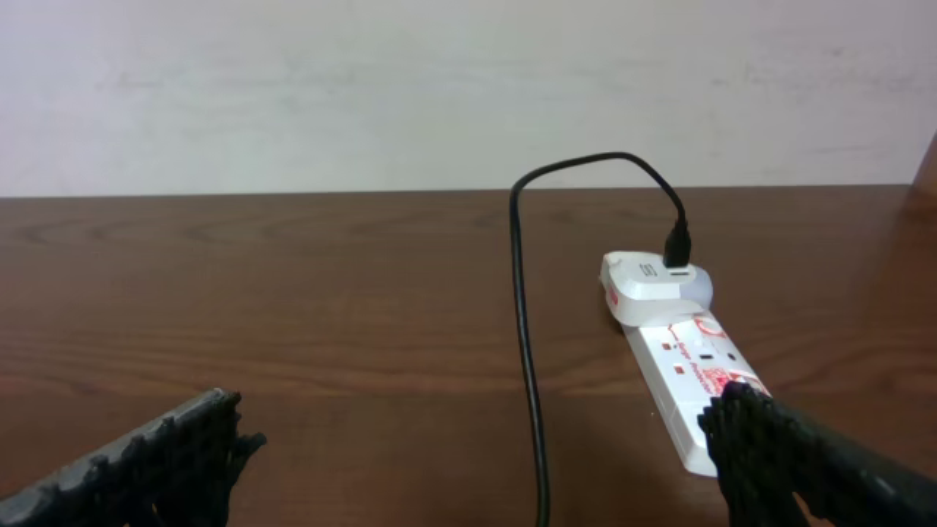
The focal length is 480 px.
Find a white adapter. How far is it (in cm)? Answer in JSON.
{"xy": [659, 297], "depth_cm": 32.6}
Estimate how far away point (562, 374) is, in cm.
33.1
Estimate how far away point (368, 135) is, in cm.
58.9
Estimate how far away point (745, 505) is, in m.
0.083
